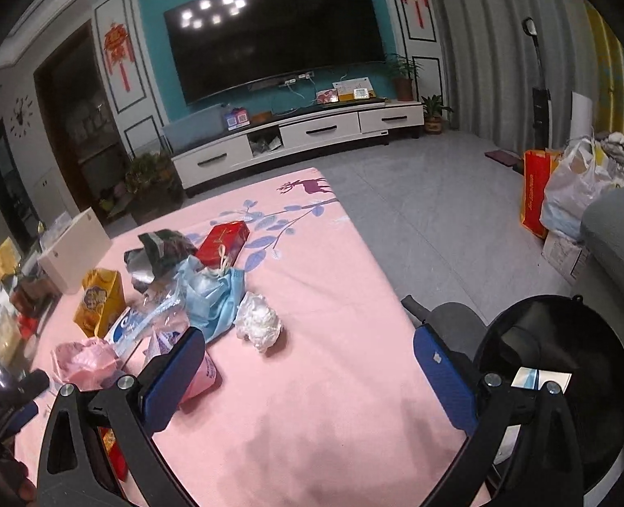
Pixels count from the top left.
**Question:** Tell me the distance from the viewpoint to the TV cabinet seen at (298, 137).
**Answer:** 170.4 cm from the camera.

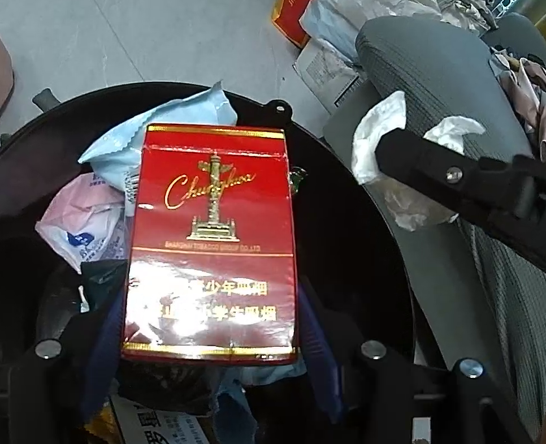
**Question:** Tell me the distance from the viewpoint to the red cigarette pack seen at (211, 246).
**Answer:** 11.0 cm from the camera.

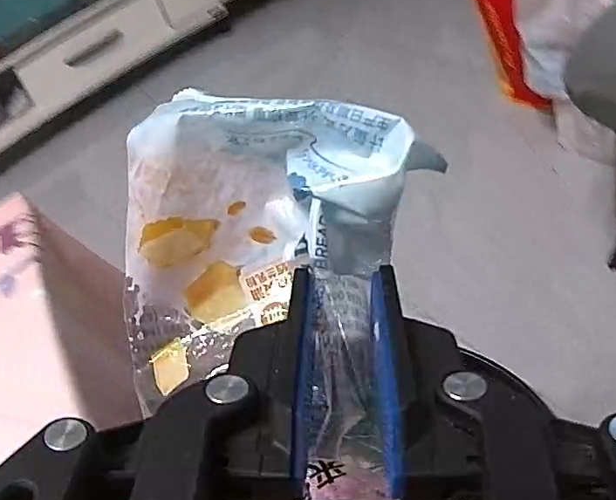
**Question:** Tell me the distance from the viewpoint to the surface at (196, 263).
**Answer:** 13.4 cm from the camera.

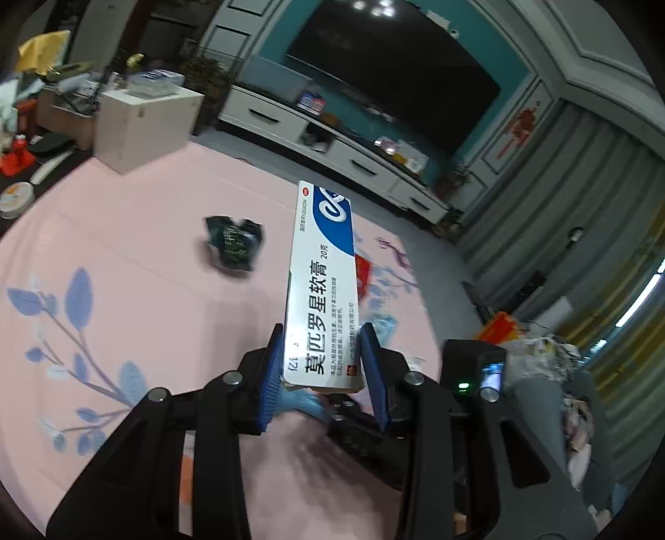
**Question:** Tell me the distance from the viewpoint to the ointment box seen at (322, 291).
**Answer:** 12.9 cm from the camera.

